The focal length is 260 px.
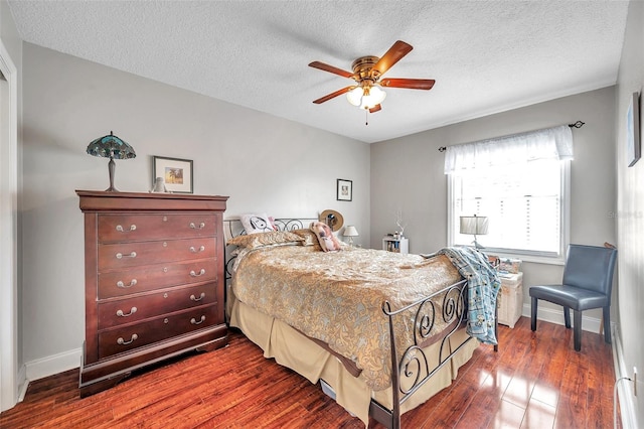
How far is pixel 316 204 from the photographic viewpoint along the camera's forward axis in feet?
14.5

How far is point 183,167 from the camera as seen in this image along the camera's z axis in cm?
297

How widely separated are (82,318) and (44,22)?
242 centimetres

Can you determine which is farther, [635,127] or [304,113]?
[304,113]

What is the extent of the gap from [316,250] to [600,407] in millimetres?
2595

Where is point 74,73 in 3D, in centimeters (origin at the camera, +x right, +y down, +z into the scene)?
(-223, -127, 237)

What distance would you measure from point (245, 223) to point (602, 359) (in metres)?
3.79

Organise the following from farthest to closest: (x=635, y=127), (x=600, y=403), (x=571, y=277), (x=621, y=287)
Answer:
(x=571, y=277)
(x=621, y=287)
(x=600, y=403)
(x=635, y=127)

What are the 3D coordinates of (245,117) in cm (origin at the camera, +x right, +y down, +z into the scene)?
(-103, -130, 351)

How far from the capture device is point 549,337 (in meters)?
2.78

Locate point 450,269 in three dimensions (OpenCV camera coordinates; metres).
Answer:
(1.04, 0.45, 2.13)

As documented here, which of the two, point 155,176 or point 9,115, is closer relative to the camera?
point 9,115

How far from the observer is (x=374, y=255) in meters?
3.04

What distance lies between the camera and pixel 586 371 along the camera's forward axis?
2.18 metres

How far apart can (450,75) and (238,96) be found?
237cm

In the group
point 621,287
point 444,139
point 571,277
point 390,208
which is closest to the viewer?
point 621,287

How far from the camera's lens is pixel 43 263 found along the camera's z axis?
2.22m

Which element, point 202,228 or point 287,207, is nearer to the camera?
point 202,228

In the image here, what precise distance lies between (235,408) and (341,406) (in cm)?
72

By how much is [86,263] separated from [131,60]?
186 cm

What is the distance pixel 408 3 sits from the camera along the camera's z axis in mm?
1778

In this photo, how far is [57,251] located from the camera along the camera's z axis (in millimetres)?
2279

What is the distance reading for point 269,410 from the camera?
1.77m
